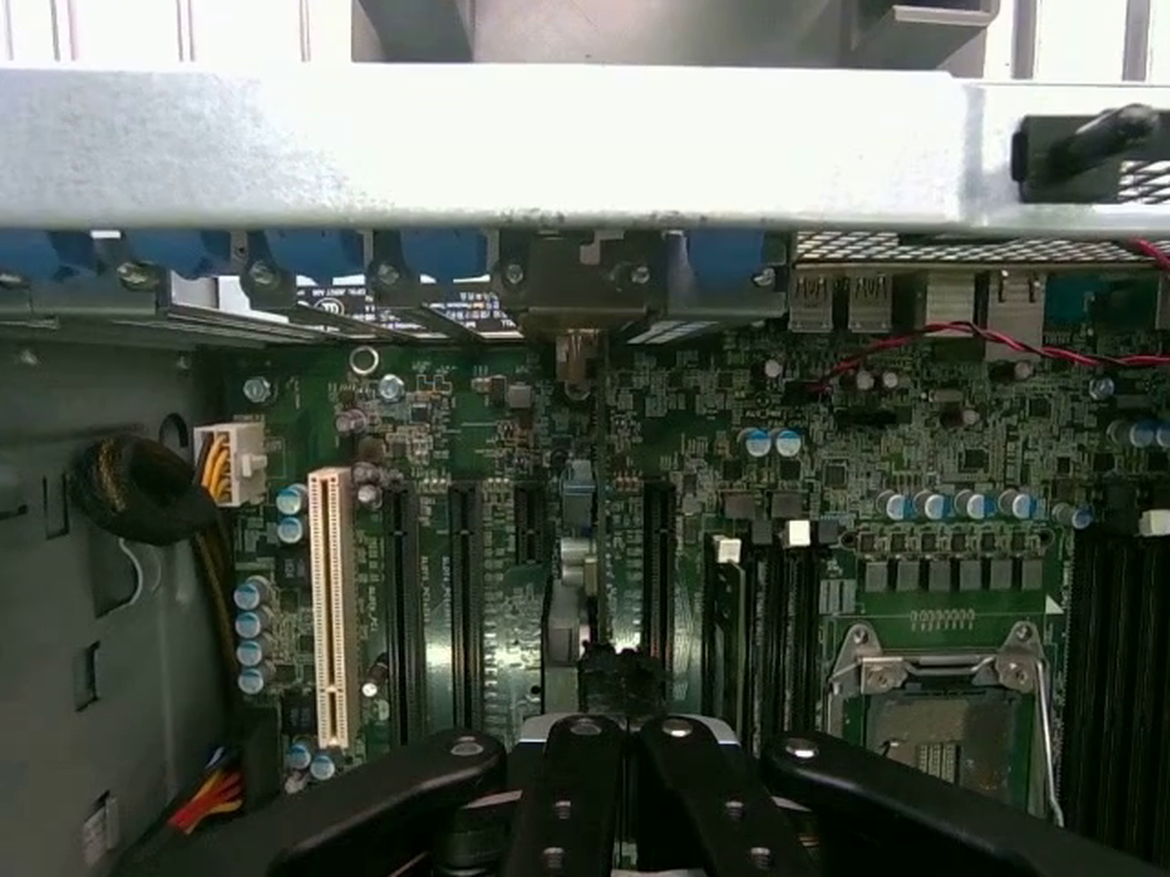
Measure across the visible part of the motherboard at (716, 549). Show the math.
Real span ≈ 27.5 cm
Edges: (236, 533), (1076, 561)
Apparent span = √((1076 - 236)² + (561 - 533)²) = 840 px
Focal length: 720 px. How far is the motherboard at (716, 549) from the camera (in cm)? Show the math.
Distance from the camera = focal length · real span / apparent span = 720 · 27.5 / 840 = 23.6 cm
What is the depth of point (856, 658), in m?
0.237
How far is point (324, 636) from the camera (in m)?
0.219
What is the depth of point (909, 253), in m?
0.178
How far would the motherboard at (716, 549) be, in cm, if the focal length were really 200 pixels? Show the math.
Distance from the camera = focal length · real span / apparent span = 200 · 27.5 / 840 = 6.5 cm
